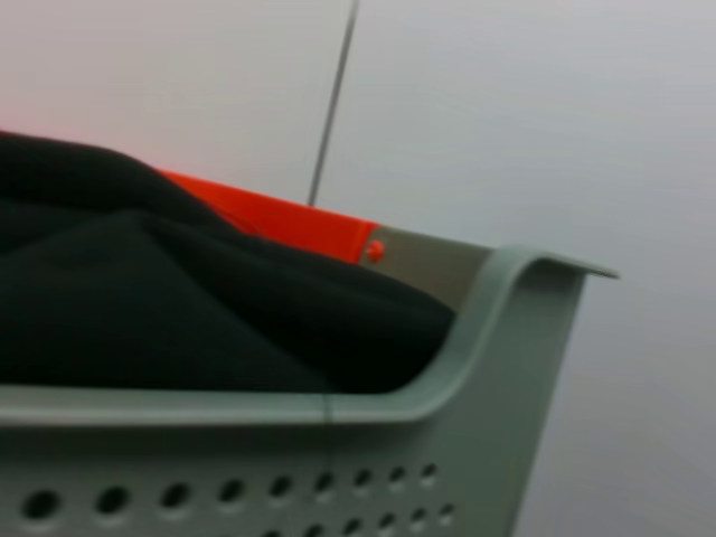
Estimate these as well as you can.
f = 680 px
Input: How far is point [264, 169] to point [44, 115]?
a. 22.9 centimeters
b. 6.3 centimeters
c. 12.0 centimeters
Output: c
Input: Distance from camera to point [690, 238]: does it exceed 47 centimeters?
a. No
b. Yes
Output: a
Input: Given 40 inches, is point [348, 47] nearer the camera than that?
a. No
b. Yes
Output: b
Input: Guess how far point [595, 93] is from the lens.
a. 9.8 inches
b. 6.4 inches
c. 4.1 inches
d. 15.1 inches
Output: d
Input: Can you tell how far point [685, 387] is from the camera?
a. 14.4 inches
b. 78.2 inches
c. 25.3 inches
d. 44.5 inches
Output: a
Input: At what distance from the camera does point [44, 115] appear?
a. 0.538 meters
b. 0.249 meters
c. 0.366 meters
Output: c
